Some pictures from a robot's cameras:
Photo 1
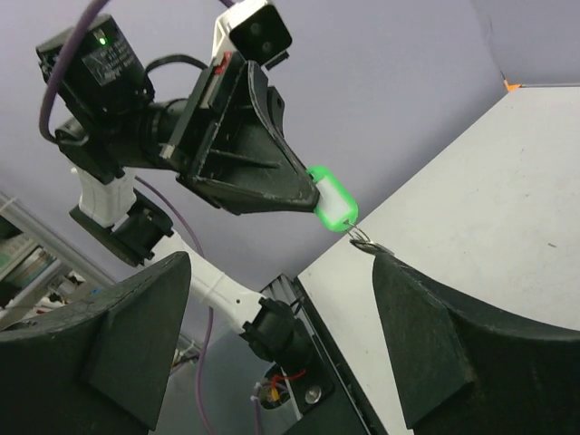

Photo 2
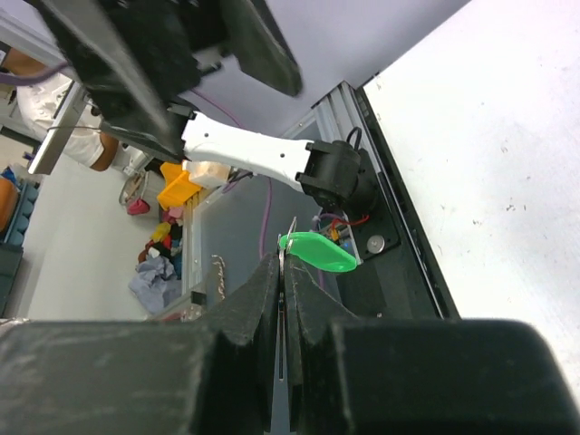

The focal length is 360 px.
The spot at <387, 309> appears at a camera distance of 50.5 centimetres.
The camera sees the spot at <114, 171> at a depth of 293.5 centimetres.
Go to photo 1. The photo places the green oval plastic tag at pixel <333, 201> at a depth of 20.1 centimetres.
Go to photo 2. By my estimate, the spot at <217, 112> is 75.8 centimetres from the camera.
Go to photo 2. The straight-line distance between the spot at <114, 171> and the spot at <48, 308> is 128.5 centimetres.
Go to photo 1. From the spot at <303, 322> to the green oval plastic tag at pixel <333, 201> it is 58.1 centimetres.
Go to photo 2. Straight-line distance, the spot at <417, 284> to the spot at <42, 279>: 229.2 centimetres.
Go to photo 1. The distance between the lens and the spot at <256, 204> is 23.0 centimetres.
